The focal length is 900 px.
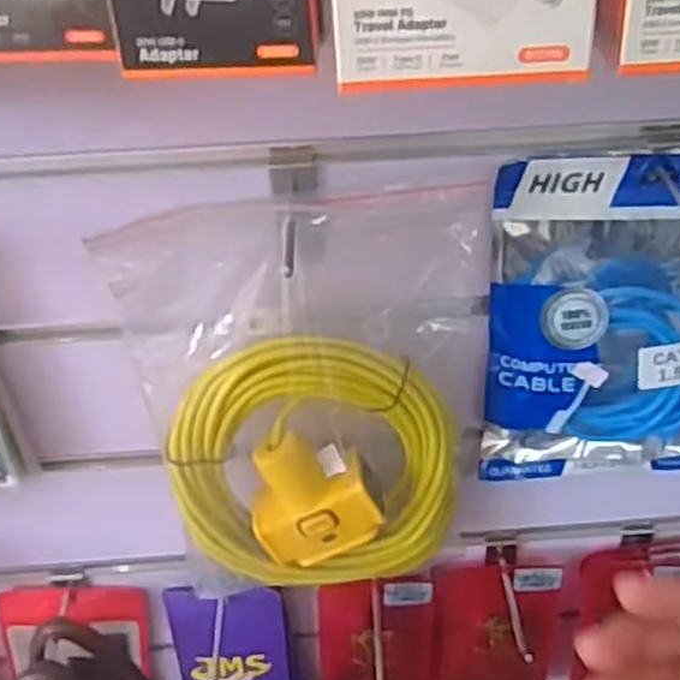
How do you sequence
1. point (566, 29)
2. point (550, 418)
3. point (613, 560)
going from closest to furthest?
point (566, 29)
point (550, 418)
point (613, 560)

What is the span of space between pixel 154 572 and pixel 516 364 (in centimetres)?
32.7

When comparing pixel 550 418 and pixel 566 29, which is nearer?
pixel 566 29

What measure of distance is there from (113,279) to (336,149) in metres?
0.14

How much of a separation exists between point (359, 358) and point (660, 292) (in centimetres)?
18.7

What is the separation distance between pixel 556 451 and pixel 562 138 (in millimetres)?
211

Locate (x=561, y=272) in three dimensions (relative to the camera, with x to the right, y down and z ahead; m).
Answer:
(0.133, -0.041, 0.532)

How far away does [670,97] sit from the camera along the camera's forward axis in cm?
47.9

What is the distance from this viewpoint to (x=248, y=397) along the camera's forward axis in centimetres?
50.7

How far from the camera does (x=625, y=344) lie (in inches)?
22.64

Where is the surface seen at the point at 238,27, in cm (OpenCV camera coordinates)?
(-3.6, -11.2, 33.2)

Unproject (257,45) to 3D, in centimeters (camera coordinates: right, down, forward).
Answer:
(-2.9, -10.7, 33.5)

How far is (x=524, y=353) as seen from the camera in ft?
1.76

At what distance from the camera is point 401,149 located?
497 mm

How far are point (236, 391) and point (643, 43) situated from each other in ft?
0.96

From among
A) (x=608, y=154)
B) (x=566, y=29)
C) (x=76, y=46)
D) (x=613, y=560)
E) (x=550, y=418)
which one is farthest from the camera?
(x=613, y=560)

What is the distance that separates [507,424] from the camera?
0.57 m

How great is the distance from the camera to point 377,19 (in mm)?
280

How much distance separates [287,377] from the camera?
0.50m

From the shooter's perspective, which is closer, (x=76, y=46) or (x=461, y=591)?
(x=76, y=46)

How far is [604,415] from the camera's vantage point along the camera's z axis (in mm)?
583

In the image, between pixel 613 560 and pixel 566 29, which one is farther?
pixel 613 560

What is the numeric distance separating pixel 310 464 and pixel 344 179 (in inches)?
6.63
